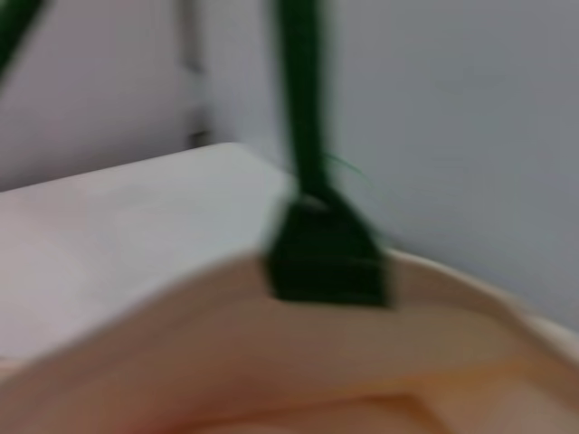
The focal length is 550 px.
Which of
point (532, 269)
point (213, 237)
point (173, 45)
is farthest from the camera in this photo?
point (173, 45)

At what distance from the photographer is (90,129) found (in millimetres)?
691

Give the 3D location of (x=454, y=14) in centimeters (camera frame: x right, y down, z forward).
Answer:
(10.8, -13.8, 37.6)

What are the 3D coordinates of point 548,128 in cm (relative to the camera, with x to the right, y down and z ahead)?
(15.7, -5.6, 34.3)

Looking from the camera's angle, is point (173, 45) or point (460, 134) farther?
point (173, 45)

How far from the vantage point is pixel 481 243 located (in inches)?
16.60

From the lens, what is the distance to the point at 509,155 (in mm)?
375

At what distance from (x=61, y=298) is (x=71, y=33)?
0.335m

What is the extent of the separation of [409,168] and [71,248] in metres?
0.321

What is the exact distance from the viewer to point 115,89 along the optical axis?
2.262ft

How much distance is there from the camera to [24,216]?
56.8 centimetres

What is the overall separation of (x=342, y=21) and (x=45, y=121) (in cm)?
38.2

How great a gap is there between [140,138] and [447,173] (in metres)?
0.454

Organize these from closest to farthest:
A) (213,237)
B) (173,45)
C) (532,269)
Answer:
1. (532,269)
2. (213,237)
3. (173,45)

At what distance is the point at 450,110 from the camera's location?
0.405 m

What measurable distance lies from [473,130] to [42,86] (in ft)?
1.619

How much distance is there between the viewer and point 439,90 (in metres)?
0.409

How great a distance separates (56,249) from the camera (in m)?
0.518

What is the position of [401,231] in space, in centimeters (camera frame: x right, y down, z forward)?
(9.6, 1.2, 49.8)

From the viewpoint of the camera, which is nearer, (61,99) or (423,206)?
(423,206)

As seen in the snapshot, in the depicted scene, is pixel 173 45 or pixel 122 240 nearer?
pixel 122 240

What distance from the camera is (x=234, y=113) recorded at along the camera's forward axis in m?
0.727

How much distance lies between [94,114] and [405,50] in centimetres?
42.4
